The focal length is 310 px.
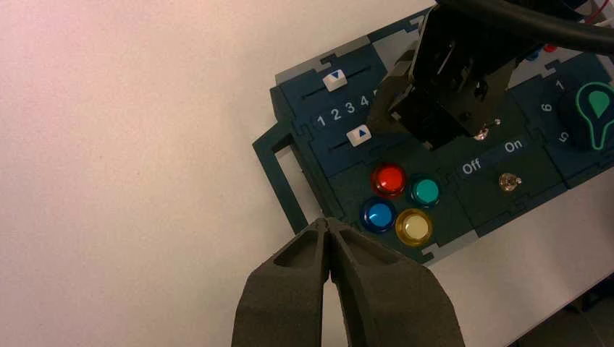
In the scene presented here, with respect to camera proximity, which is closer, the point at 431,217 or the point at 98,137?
the point at 431,217

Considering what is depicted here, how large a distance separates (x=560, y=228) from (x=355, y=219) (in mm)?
272

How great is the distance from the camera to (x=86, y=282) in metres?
0.35

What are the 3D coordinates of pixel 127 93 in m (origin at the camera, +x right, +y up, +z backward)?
(-0.218, 0.099, -0.381)

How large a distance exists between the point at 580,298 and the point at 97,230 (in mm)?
580

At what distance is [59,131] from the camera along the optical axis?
1.224ft

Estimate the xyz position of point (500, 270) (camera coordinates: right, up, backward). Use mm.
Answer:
(225, -112, -360)

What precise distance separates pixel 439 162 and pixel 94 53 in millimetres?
425

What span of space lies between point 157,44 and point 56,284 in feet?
1.00

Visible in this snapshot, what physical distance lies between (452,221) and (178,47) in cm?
37.2

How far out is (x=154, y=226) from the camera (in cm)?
35.9

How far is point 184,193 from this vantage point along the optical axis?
0.36m

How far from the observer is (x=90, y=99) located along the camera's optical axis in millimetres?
380

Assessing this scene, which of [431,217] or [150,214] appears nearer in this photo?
[431,217]

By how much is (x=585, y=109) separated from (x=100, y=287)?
1.723 ft

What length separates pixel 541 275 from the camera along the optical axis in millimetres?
359

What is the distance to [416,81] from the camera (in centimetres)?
15.7

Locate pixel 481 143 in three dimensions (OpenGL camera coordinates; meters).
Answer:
(0.166, 0.029, -0.295)

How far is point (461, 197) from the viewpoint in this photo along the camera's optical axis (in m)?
0.29

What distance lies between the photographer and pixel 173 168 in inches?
14.53

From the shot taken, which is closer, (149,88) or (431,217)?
(431,217)
